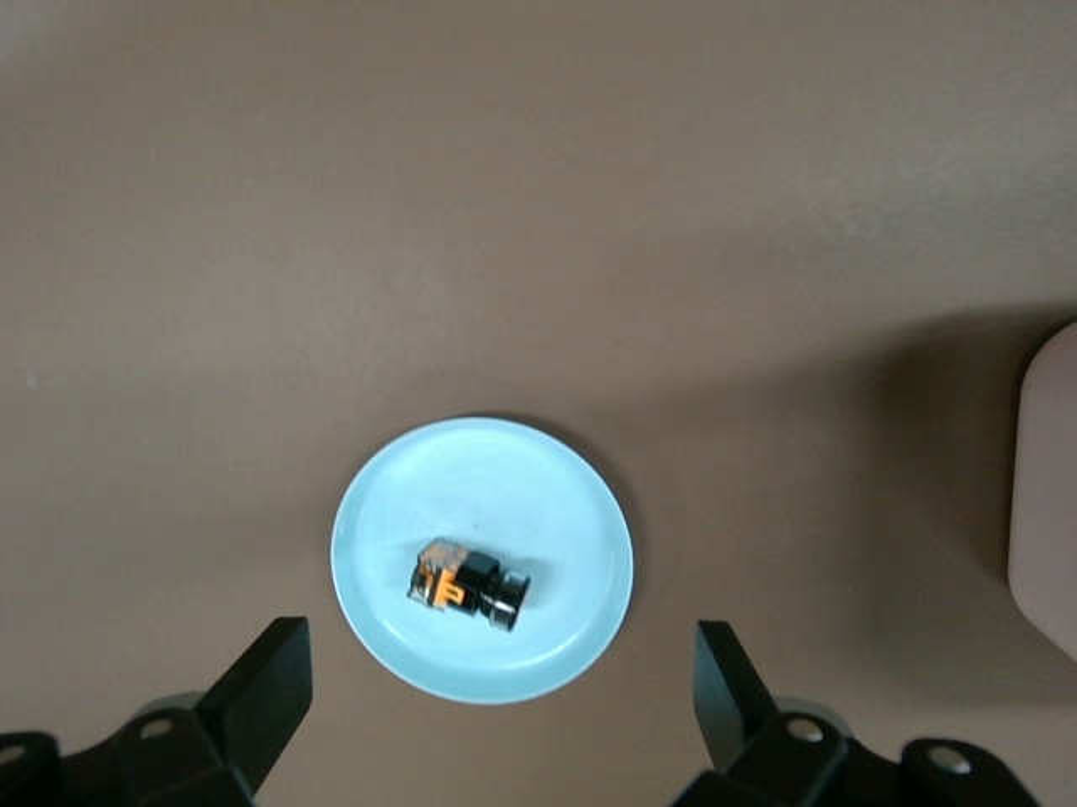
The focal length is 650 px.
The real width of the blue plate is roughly 18.6cm.
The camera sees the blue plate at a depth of 39.9cm.
